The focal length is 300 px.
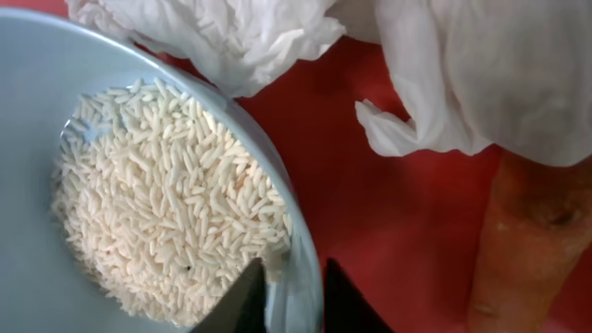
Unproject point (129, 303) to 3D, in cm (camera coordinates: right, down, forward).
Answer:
(-6.6, 5.4, 11.8)

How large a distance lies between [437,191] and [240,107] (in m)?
0.07

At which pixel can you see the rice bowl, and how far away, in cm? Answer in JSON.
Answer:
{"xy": [38, 139], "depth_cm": 10.5}

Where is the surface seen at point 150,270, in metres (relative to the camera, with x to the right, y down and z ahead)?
(-0.052, 0.037, 0.106)

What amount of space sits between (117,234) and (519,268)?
129 mm

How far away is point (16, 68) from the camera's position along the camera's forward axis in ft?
0.29

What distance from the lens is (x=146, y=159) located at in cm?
9.7

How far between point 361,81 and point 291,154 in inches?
1.29

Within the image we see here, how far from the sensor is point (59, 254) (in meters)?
0.12

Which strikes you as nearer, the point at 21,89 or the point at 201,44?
the point at 201,44

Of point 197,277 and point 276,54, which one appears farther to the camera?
point 197,277

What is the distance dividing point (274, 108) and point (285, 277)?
0.06 meters

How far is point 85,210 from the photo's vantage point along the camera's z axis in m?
0.11

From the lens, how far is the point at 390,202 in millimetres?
105

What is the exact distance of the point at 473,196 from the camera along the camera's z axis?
0.321 ft

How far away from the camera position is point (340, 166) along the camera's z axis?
0.337ft

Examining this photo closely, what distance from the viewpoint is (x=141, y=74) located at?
0.306 feet

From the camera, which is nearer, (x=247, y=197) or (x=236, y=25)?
(x=236, y=25)
